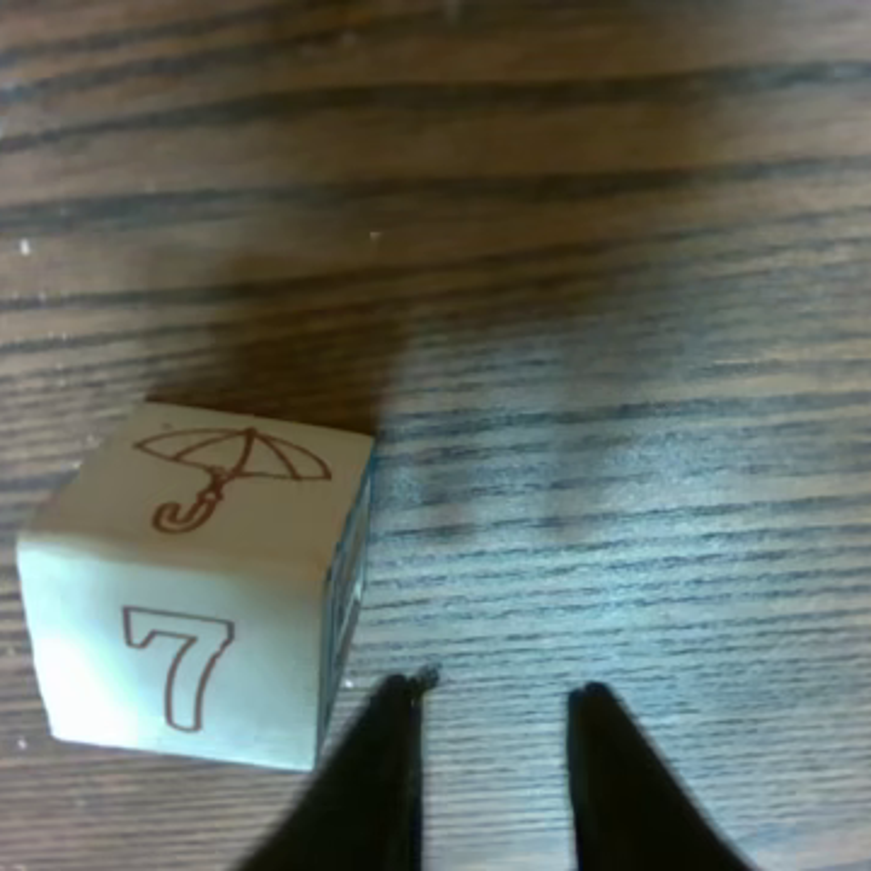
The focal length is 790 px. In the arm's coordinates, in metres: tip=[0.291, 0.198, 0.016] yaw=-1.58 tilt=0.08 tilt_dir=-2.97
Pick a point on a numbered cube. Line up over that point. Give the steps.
Numbered cube: at (194, 545)
Where the gripper would land: (515, 589)
Offset right in the image ~ -0.032 m
Offset up in the image ~ 0.028 m
Image right, in the arm's axes = (cos(yaw), sin(yaw)) = (cos(-1.58), sin(-1.58)) = (-0.009, -1.000)
Image up, in the arm's axes = (-sin(yaw), cos(yaw)) = (1.000, -0.009)
Move = offset right * image right + offset up * image up = -0.032 * (-0.009, -1.000) + 0.028 * (1.000, -0.009) = (0.028, 0.032) m
Goal = tip + move = (0.291, 0.198) + (0.028, 0.032) = (0.319, 0.230) m
Distance to move = sqrt(0.028**2 + 0.032**2) = 0.043 m
Lined up before moving (within 0.02 m)? 0.043 >= 0.02, so no
